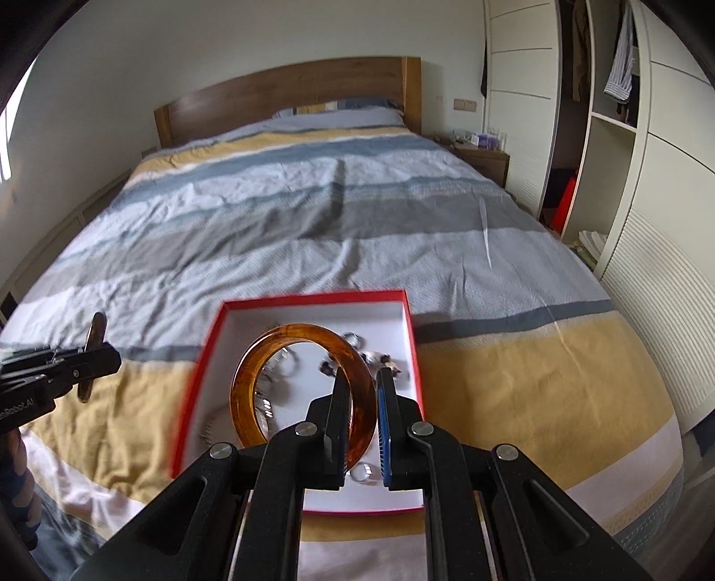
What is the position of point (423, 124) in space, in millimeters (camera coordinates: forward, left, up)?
(1549, -402, 1218)

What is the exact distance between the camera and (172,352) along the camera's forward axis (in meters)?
0.273

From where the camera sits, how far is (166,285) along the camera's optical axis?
1.231 feet

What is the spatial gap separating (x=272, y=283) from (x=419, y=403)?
0.792ft

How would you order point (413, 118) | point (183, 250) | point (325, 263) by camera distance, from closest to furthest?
point (325, 263) < point (183, 250) < point (413, 118)

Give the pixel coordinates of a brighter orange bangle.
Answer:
[250, 389]

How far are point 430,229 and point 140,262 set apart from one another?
57.4 centimetres

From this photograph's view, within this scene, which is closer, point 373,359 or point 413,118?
point 373,359

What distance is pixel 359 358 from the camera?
0.384 feet

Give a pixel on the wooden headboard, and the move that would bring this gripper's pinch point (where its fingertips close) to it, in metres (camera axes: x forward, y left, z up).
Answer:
[286,98], offset (1.193, 0.484, 1.320)

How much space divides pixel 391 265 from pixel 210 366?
249mm

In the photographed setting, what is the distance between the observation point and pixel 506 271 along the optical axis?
1.098 ft

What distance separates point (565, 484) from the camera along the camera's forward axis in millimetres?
147

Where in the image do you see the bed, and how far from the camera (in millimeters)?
(313,215), 470 millimeters

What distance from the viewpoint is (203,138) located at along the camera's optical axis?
140.0 cm

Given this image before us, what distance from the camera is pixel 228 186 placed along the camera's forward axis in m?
0.708

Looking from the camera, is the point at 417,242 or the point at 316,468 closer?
the point at 316,468

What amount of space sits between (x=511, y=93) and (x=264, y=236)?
1659 millimetres

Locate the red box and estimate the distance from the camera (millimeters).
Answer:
(414,358), 223 millimeters

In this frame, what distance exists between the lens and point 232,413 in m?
0.119

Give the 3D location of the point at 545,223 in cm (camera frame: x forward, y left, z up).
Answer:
(125.8, -102.2, 45.4)
